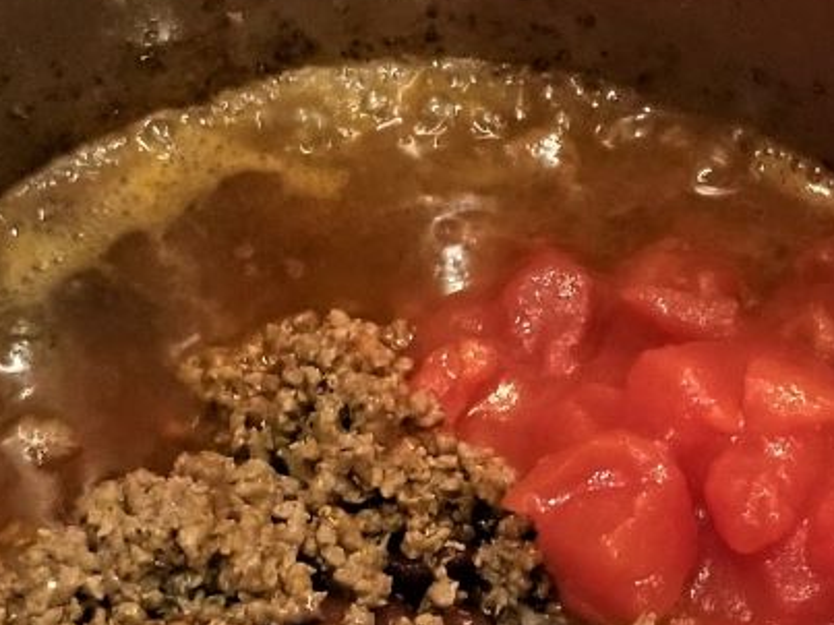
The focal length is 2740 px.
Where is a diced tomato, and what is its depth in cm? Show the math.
Location: (611, 526)
Edges: (570, 445), (661, 611)
Apparent span = sqrt((661 - 570)^2 + (611 - 445)^2) = 189 px
Real span: about 2.7 cm
Depth = focal length * real span / apparent span = 2740 * 2.7 / 189 = 39.1 cm
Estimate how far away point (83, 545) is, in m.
0.403
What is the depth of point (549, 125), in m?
0.466
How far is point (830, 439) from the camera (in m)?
0.407
